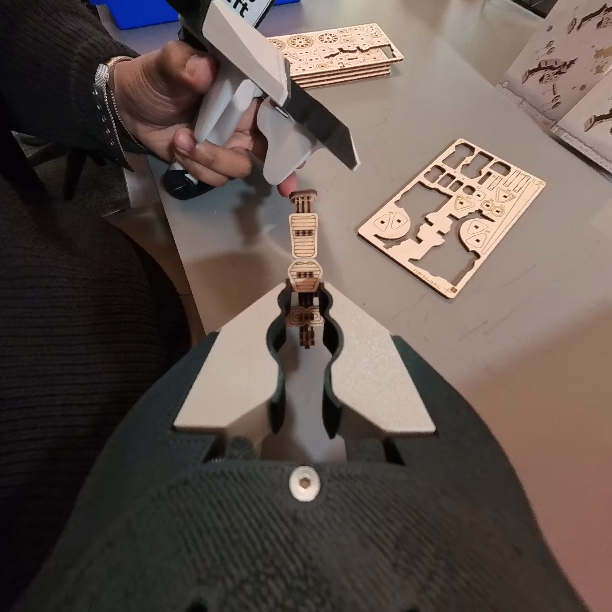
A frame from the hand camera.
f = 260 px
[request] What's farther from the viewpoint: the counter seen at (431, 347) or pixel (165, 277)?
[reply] pixel (165, 277)
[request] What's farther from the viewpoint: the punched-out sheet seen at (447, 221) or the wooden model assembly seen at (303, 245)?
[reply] the punched-out sheet
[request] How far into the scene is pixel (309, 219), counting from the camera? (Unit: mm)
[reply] 134 mm
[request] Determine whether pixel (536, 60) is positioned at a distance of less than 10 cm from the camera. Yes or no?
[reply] no
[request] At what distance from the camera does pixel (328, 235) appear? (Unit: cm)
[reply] 21.6 cm
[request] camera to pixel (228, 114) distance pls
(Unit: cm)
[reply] 18.5 cm
